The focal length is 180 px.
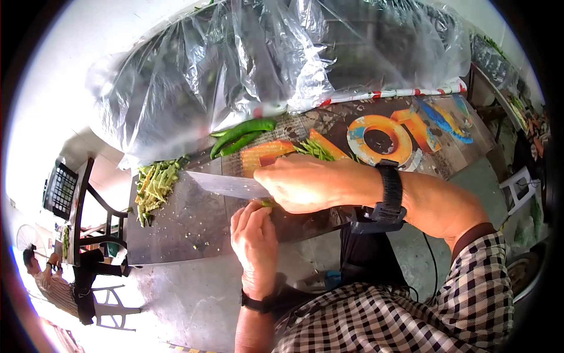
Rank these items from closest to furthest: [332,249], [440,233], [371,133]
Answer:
[440,233], [371,133], [332,249]

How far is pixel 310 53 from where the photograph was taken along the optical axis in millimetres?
268

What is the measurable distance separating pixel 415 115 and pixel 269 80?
1.211 ft

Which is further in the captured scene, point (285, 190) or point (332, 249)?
point (332, 249)

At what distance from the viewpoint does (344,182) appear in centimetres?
16.3

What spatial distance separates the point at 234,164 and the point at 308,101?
0.196 metres

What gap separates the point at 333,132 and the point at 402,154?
155 millimetres

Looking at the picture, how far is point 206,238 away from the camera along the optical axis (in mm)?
307

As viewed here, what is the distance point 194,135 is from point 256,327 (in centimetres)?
43.3

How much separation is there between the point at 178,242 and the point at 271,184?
0.256 m

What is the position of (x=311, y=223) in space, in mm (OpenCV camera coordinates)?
(50, 67, 288)

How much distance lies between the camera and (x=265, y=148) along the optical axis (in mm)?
371

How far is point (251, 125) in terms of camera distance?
0.370 meters

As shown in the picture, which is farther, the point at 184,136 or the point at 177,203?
the point at 184,136

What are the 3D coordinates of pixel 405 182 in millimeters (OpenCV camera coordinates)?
(124, 0, 149)

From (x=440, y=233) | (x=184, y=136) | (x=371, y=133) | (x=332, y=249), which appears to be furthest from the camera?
(x=332, y=249)

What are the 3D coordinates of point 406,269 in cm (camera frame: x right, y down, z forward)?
(72.5, 50.6, 77.1)

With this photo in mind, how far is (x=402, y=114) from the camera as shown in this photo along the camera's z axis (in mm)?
350

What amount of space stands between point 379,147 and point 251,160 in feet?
0.866

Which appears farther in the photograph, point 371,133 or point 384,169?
point 371,133

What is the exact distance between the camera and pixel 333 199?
166mm

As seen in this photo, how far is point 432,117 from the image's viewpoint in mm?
331

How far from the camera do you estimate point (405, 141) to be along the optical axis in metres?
0.320
